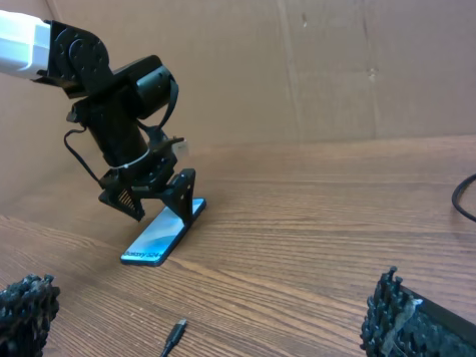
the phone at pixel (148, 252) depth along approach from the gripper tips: 30cm
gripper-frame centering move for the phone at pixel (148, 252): Left 10cm / down 22cm
